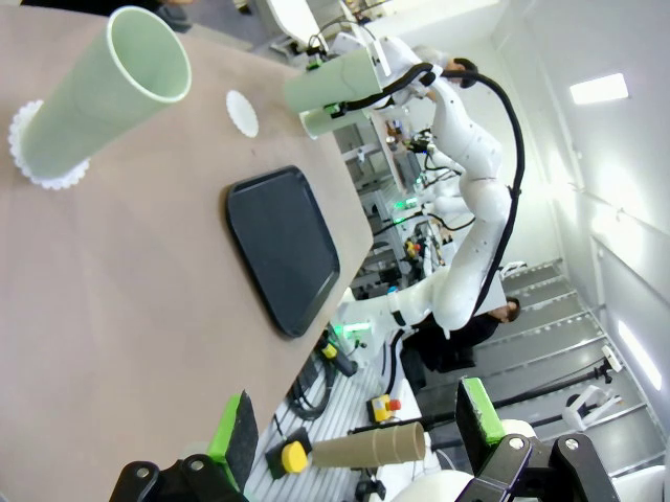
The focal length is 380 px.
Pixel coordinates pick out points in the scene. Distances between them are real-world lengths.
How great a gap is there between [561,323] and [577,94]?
105.08 inches

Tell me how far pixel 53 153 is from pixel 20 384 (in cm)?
18.8

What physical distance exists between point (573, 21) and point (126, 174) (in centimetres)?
371.4

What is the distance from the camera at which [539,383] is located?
3423 mm

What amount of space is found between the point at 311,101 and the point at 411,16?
3873 mm

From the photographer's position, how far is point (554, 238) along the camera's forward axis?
5016 millimetres

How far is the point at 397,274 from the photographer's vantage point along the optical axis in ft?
9.036

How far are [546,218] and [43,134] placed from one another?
5791 mm

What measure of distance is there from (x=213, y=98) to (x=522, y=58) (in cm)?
466.2

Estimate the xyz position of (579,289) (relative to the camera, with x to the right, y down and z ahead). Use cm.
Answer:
(333.8, 44.1, 445.9)

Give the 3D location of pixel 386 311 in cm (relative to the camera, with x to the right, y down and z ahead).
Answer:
(15.0, 15.7, 109.0)

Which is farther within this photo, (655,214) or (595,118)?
(595,118)

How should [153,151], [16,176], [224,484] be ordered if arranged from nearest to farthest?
[224,484] → [16,176] → [153,151]

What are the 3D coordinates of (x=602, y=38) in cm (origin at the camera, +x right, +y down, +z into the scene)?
(215.2, -176.2, 214.1)

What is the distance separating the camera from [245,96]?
69.4cm

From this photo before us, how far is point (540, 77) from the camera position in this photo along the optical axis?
363.2cm

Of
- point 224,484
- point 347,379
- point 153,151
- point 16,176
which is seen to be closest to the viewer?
point 224,484

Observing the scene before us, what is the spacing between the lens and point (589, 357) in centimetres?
331.7

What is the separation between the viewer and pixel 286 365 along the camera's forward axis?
55.9 centimetres

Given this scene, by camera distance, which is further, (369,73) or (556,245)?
(556,245)

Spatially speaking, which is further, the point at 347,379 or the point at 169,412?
the point at 347,379

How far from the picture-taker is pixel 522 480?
0.081 m

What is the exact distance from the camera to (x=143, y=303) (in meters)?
0.354
